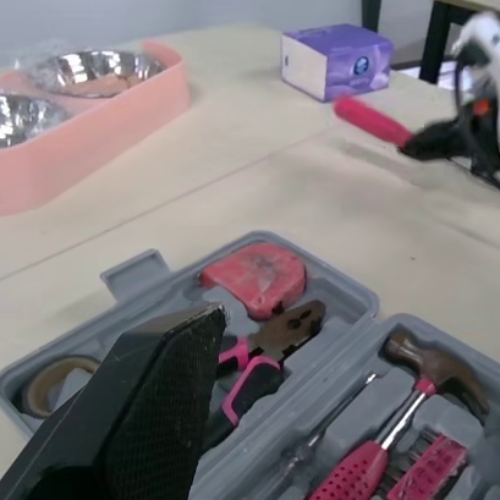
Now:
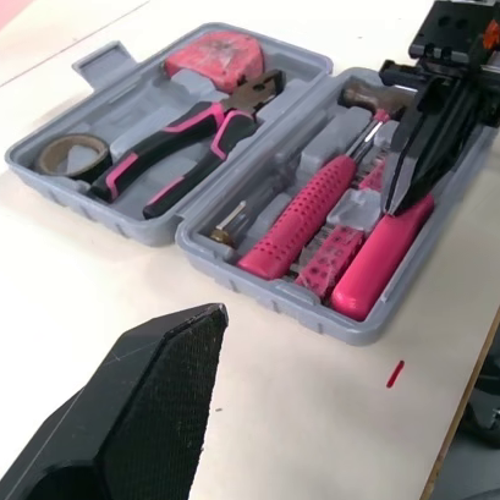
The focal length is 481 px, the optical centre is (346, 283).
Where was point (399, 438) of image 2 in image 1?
out of view
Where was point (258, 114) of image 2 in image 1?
[286, 361]
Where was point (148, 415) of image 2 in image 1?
on the gripper
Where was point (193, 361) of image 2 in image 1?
on the gripper
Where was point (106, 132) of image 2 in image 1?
hidden
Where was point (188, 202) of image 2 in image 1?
hidden
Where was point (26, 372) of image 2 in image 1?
out of view
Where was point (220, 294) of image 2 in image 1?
out of view
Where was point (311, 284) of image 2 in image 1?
out of view
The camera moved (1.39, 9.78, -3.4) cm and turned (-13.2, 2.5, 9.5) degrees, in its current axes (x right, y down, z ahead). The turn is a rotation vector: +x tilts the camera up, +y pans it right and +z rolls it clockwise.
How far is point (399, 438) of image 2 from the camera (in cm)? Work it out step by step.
Match in image 1: out of view, so can't triangulate
Depth ≈ 20.2 cm
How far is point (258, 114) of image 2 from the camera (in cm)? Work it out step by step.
Match in image 1: (286, 361)
Lens distortion: small
Corrected for the turn = (286, 361) rotated by (13.2, -2.5, -9.5) degrees = (270, 261)
Disparity in y = 261 − 114 = 147 px
Pixels from centre = 261 − 283 = -22 px
Depth = (focal length × move down − pixels from centre × move ahead) ÷ disparity = (481 × 9.78 − (-22) × (-3.4)) ÷ 147 = (4704.18 − 74.8) ÷ 147 = 4629.38 ÷ 147 = 31.5 cm
